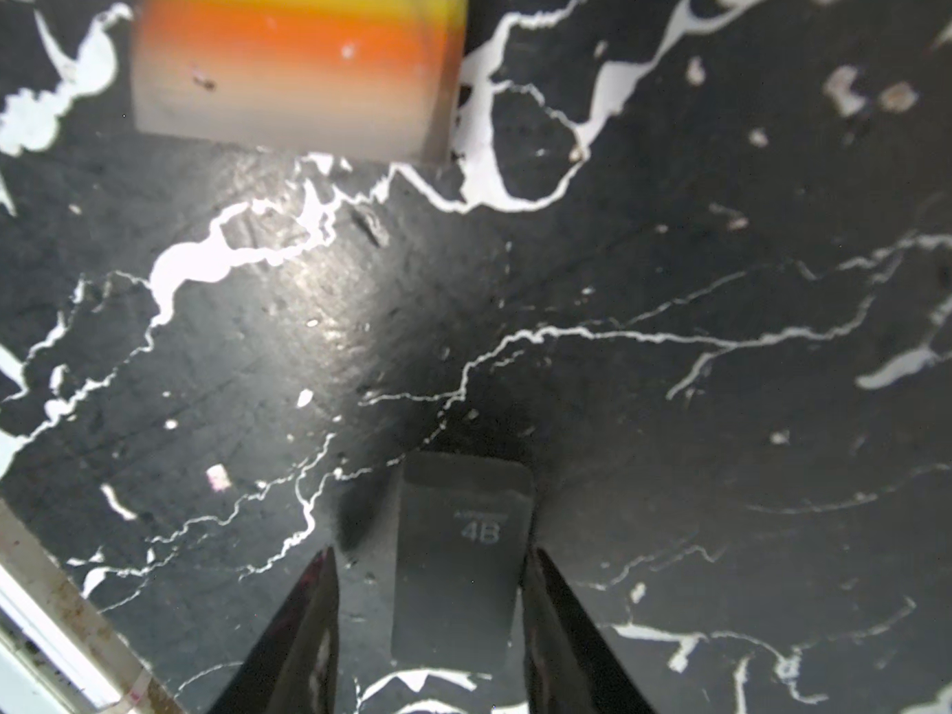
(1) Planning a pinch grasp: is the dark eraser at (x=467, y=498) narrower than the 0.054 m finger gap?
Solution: yes
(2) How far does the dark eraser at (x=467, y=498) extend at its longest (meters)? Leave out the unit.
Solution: 0.045
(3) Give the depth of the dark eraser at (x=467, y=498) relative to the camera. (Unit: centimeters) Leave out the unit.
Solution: 8.5
